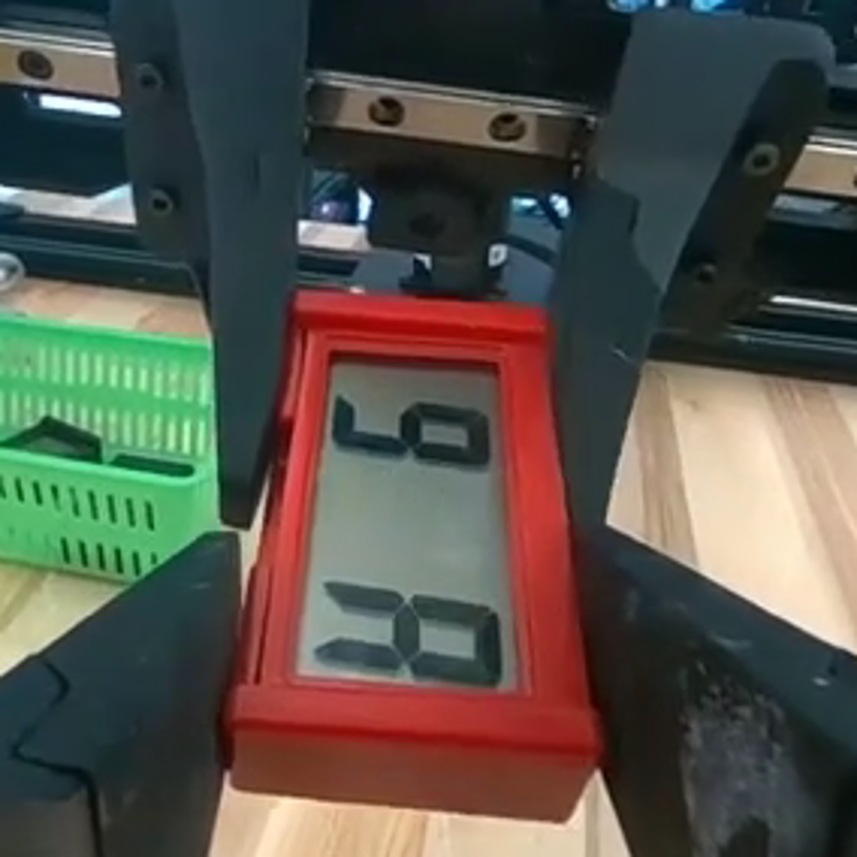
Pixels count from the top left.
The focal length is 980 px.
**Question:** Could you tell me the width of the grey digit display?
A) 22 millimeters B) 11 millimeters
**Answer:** A)

